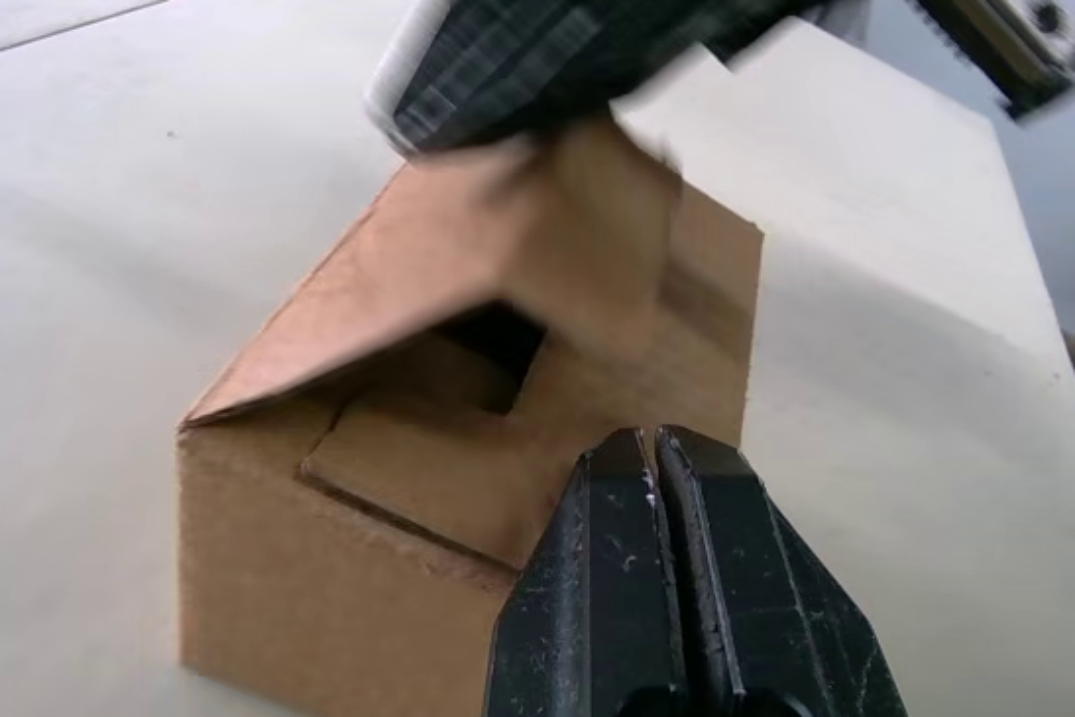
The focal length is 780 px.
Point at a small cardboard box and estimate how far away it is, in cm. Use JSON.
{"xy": [311, 486], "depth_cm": 9.1}
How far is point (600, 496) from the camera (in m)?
0.072
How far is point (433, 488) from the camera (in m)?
0.097
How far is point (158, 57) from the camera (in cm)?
24.2
